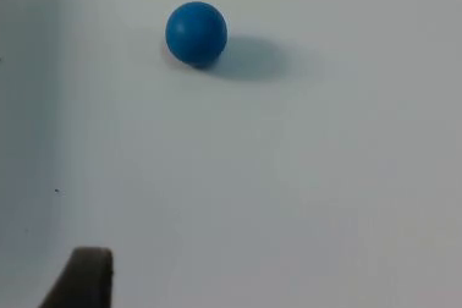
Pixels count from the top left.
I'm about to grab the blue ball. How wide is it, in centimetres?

about 4.3 centimetres

